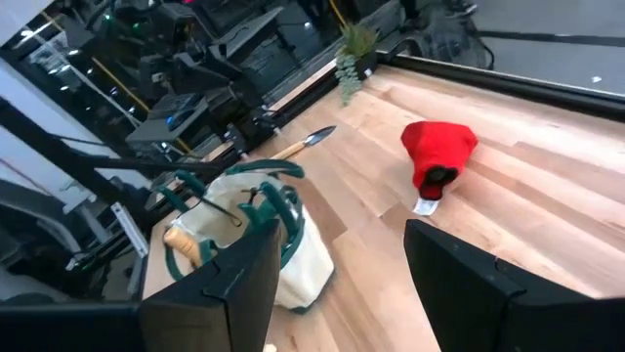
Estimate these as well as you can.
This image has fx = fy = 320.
Is the gripper's left side, from the camera's view, the side facing the red glove?
a) no
b) yes

a

In a horizontally flipped, selfie-style version of this photo, is the red glove on the left or right?
a) left
b) right

a

Tearing strips off a print of this image starting at its top, which of the red glove or the wooden handle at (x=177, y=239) is torn away first?
a) the red glove
b) the wooden handle

a

If the picture loses rows of pixels from its bottom, does the red glove outlast the wooden handle?
a) no
b) yes

b

